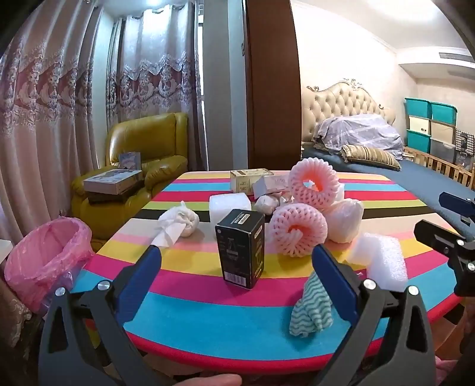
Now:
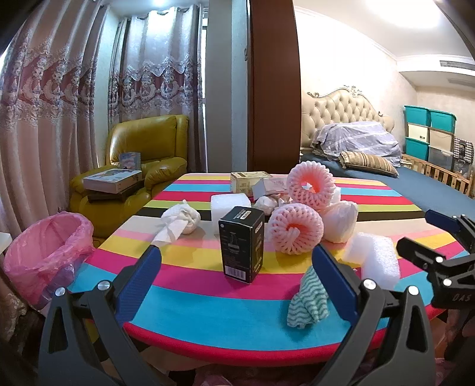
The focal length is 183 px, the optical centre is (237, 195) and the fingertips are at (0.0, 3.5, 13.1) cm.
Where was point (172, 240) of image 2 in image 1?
[170, 244]
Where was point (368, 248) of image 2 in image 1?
[375, 249]
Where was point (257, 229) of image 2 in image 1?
[256, 234]
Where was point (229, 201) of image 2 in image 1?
[228, 202]
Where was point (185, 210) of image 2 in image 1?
[183, 213]
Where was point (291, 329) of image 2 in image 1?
[294, 337]
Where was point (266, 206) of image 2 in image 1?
[267, 206]
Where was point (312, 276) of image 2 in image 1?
[316, 282]
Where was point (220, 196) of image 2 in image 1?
[218, 197]
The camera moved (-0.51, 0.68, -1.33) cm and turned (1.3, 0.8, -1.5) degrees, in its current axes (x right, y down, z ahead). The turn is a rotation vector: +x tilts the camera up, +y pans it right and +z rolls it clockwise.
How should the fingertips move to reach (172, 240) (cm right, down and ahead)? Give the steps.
In image 1: (170, 244)
Lens distortion: small
With the camera's turn undone = (170, 244) rotated by (-1.3, -0.8, 1.5) degrees = (165, 247)
Disparity in x = 165 − 172 = -7 px, too small to triangulate
Depth ≈ 25.3 cm
Right of the camera ≈ -9.5 cm
Down from the camera ≈ 6.6 cm
Offset = (right, down, depth) − fingertips = (-9.5, 6.6, 25.3) − (0.0, 3.5, 13.1) = (-9.5, 3.1, 12.2) cm
Would closing now pinch that exact spot? no
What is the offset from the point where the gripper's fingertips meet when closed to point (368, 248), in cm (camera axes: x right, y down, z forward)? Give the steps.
In image 1: (375, 249)
Lens distortion: too large to triangulate
Depth ≈ 18.3 cm
Right of the camera ≈ 16.8 cm
Down from the camera ≈ 6.7 cm
Offset = (right, down, depth) − fingertips = (16.8, 6.7, 18.3) − (0.0, 3.5, 13.1) = (16.8, 3.2, 5.2) cm
Would closing now pinch that exact spot? no
